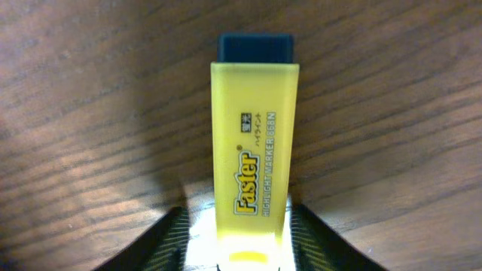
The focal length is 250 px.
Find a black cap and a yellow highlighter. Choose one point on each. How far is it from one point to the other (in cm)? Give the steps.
Black cap: at (243, 48), depth ~ 6.7 cm
Yellow highlighter: at (254, 71), depth ~ 6.7 cm
Difference across the image ~ 0.7 cm
Depth difference = 6.7 - 6.7 = 0.0 cm
Total distance = sqrt(difference across the image**2 + depth difference**2) = sqrt(0.7**2 + 0.0**2) = 0.7 cm
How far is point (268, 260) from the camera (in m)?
0.085
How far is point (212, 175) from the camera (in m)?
0.093
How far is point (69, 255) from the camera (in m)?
0.109
